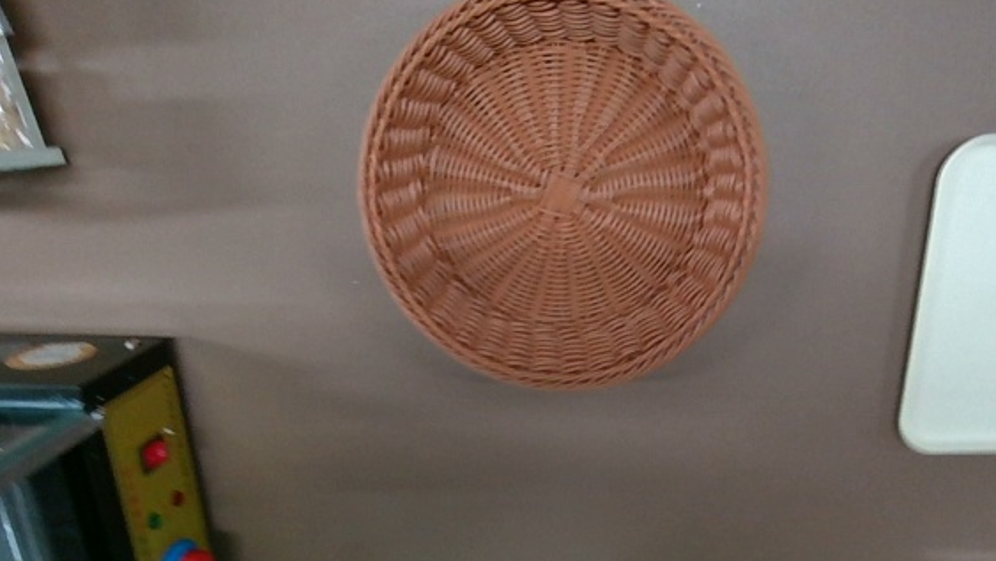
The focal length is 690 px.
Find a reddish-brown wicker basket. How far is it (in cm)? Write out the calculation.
Location: (565, 184)
Edge pixels: (361, 179), (765, 179)
Apparent span = 765 - 361 = 404 px
Physical span ~ 28.6 cm
Depth = focal length * physical span / apparent span = 690 * 28.6 / 404 = 48.8 cm
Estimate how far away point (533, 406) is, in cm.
61.3
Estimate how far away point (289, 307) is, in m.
0.590
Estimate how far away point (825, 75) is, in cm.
50.5
